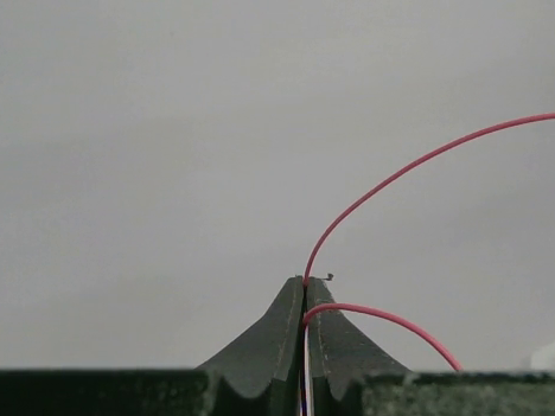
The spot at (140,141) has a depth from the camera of 40.1 cm.
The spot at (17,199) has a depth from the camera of 39.3 cm.
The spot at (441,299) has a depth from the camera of 57.9 cm.
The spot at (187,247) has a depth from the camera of 44.9 cm.
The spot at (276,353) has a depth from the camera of 8.4 cm.
